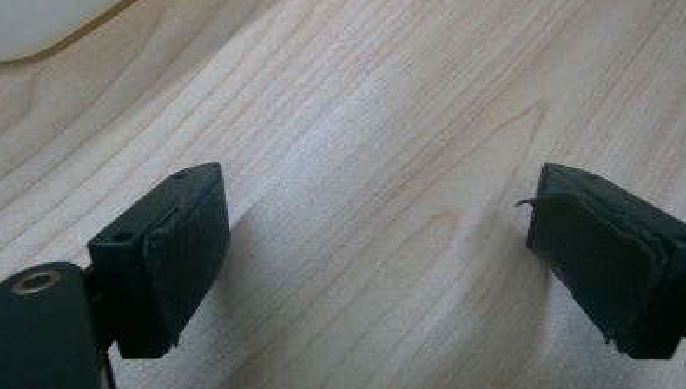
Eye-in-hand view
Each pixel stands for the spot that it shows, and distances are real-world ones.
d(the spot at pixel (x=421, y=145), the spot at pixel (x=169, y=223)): 0.073m
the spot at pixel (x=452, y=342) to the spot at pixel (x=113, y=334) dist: 0.071m
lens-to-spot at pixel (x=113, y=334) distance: 0.064m
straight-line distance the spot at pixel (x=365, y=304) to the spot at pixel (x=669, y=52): 0.134m
